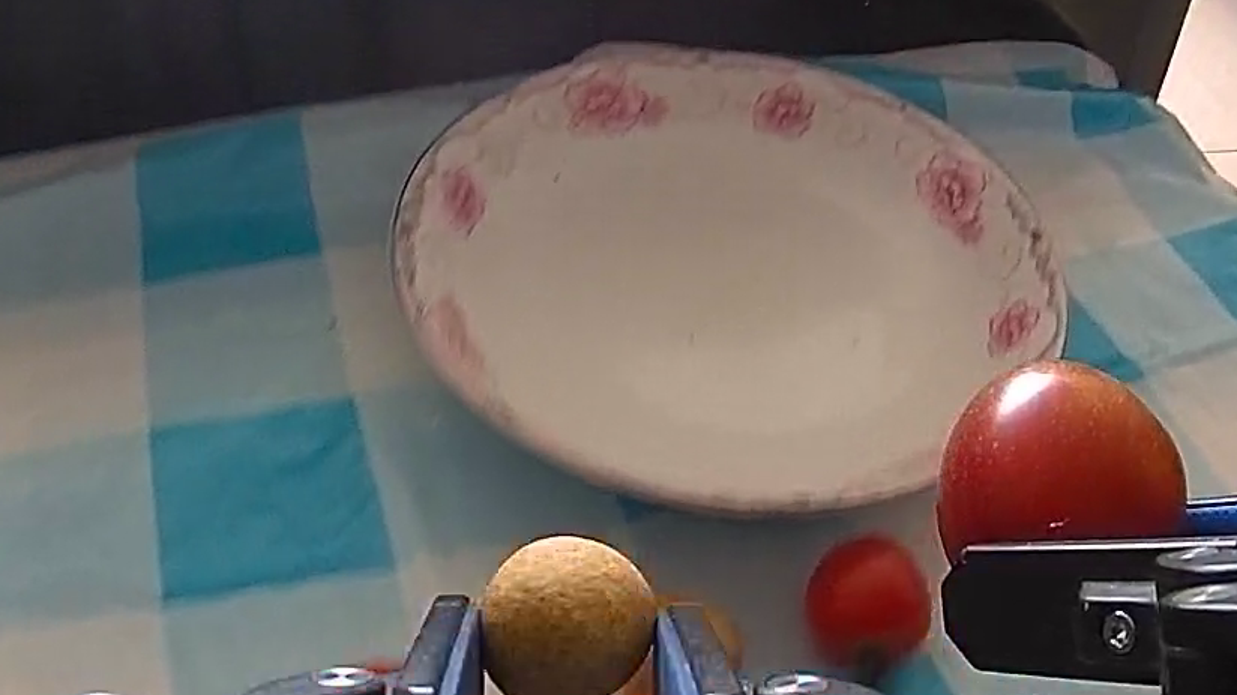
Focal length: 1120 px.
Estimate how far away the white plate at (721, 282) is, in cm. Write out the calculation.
Actual size: about 17.8 cm
Edges: (393, 249), (1064, 316)
Apparent size = sqrt((1064 - 393)^2 + (316 - 249)^2) = 674 px
Distance = focal length * actual size / apparent size = 1120 * 17.8 / 674 = 29.6 cm
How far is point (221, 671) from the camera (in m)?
0.23
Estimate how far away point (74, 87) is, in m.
0.34
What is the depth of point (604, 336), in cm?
30.2
